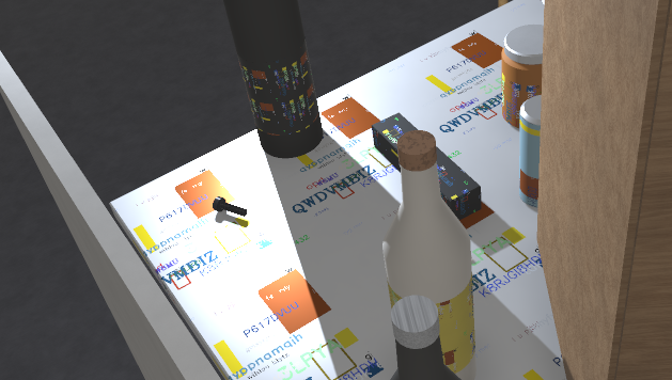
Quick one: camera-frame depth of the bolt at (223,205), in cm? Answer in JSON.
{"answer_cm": 106.7}
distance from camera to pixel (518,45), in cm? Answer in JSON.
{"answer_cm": 104.7}
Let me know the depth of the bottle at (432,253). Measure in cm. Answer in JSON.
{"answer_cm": 70.1}
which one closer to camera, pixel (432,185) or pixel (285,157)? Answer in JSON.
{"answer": "pixel (432,185)"}
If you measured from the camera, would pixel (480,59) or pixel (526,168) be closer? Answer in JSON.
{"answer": "pixel (526,168)"}
